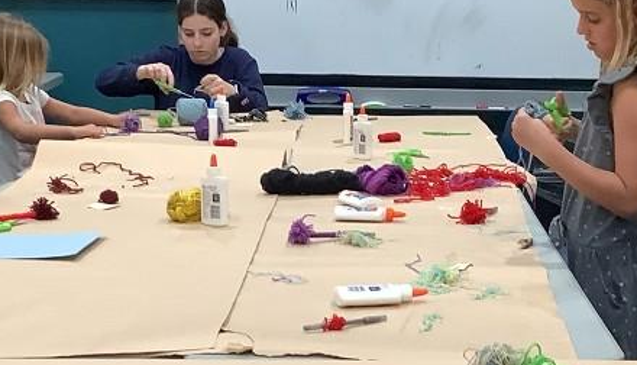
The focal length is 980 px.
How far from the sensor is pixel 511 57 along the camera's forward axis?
4.48 metres

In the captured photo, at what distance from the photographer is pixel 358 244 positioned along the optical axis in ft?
6.15

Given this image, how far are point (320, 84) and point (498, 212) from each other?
8.27 feet

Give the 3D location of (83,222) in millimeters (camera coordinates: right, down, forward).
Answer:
(-493, 82, 2072)

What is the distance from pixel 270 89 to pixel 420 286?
10.00 feet

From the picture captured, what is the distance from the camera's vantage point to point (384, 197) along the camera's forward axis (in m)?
2.29

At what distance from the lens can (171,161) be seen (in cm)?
265

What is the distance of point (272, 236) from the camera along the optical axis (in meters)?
1.96

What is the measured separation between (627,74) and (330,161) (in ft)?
3.62

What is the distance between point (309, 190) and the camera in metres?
2.31

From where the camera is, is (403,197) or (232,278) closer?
(232,278)

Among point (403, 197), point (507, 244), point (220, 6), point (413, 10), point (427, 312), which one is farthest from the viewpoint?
point (413, 10)

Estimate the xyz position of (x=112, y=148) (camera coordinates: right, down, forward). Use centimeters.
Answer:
(-57, -10, 273)

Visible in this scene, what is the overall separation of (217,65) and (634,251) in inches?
89.1

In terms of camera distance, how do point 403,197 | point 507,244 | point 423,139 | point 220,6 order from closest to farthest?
1. point 507,244
2. point 403,197
3. point 423,139
4. point 220,6

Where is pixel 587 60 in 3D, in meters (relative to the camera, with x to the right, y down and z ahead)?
(1.23, -0.56, 4.45)

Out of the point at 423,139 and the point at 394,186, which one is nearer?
the point at 394,186

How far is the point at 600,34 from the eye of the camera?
1.88 m

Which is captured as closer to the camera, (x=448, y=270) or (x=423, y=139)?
(x=448, y=270)

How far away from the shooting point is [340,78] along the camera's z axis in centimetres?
456

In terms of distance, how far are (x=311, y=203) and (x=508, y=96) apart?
8.23 feet

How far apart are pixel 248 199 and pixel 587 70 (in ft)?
8.66

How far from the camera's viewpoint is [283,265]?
176cm
